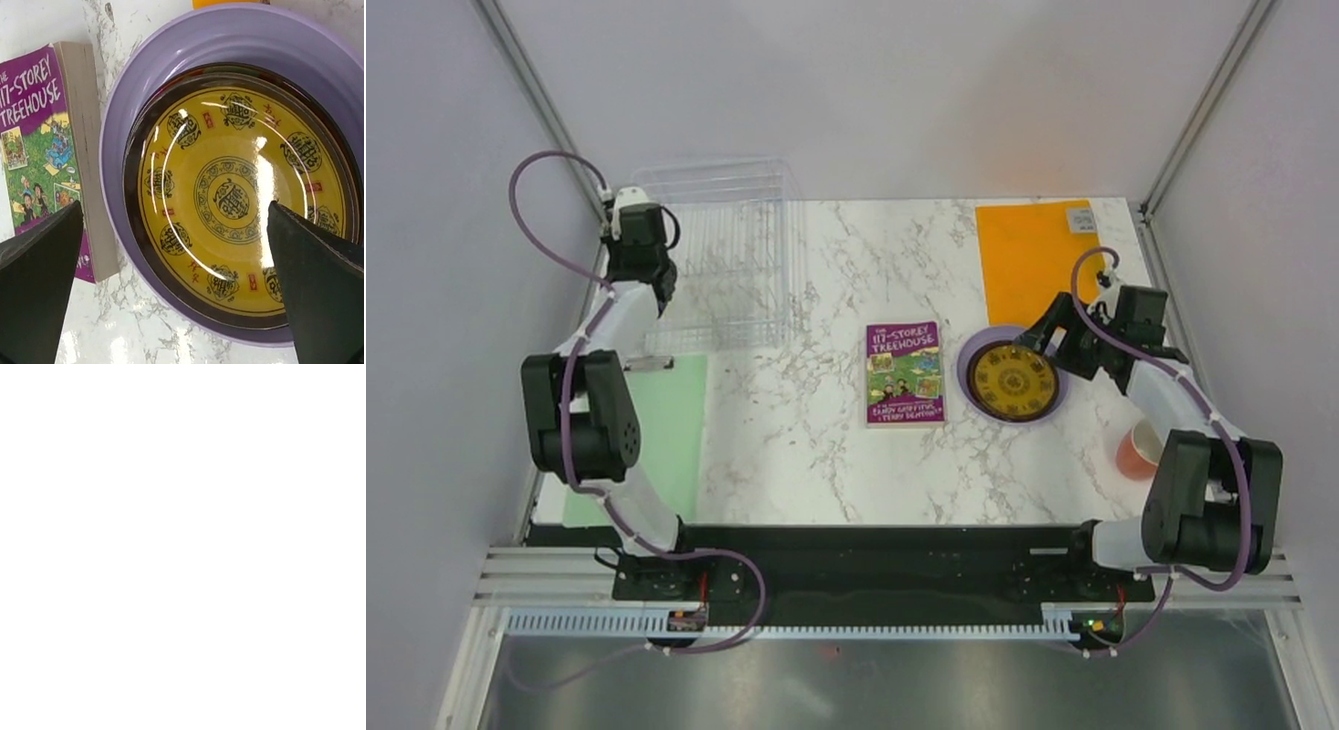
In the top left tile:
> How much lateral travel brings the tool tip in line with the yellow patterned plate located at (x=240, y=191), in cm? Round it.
4 centimetres to the right
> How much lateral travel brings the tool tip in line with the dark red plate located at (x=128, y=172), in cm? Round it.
3 centimetres to the left
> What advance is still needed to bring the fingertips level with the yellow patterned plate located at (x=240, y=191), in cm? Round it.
4 centimetres
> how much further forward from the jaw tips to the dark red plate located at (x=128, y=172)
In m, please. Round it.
0.08 metres
